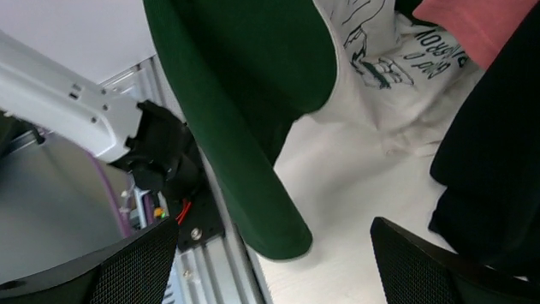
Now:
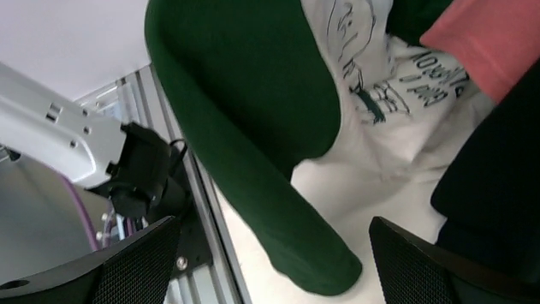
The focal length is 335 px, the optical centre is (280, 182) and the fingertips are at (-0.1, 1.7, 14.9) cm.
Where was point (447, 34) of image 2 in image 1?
[438, 7]
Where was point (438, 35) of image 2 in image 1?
[429, 8]
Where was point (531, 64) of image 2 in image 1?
[517, 32]
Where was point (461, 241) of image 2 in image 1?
[457, 210]
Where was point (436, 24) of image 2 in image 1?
out of view
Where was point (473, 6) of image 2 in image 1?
out of view
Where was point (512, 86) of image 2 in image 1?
[498, 53]
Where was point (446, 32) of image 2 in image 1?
[437, 4]
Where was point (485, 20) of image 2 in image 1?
out of view
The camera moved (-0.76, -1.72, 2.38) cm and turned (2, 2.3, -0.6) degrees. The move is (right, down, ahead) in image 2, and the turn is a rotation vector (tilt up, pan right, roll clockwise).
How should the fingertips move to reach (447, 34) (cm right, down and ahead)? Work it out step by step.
Match in image 1: (438, 7)
Lens distortion: small
Corrected for the turn = (438, 7) rotated by (-2, -2.3, 0.6) degrees = (421, 26)
Disparity in x = 421 - 447 = -26 px
Pixels from centre = 421 - 280 = 141 px
Depth = (focal length * move right - pixels from centre * move ahead) / disparity = (335 * (-0.76) - 141 * 2.38) / (-26) = (-254.6 - 335.58) / (-26) = -590.18 / (-26) = 22.7 cm
Right of the camera = (x - centre x) * depth / focal length = (447 - 280) * 22.7 / 335 = 11.3 cm
Down from the camera = (y - centre y) * depth / focal length = (34 - 182) * 22.7 / 335 = -10.0 cm
From the fingertips = (right, down, depth) - fingertips = (11.3, -10.0, 22.7) - (-0.1, 1.7, 14.9) = (11.4, -11.7, 7.8) cm
Between the fingers? no
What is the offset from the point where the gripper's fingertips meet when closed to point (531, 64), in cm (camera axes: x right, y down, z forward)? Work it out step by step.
Match in image 1: (517, 32)
Lens distortion: small
Corrected for the turn = (517, 32) rotated by (-2, -2.3, 0.6) degrees = (496, 52)
Disparity in x = 496 - 531 = -35 px
Pixels from centre = 496 - 280 = 216 px
Depth = (focal length * move right - pixels from centre * move ahead) / disparity = (335 * (-0.76) - 216 * 2.38) / (-35) = (-254.6 - 514.08) / (-35) = -768.68 / (-35) = 22.0 cm
Right of the camera: about 16.7 cm
Down from the camera: about -7.8 cm
From the fingertips = (right, down, depth) - fingertips = (16.7, -7.8, 22.0) - (-0.1, 1.7, 14.9) = (16.8, -9.5, 7.1) cm
Between the fingers? no
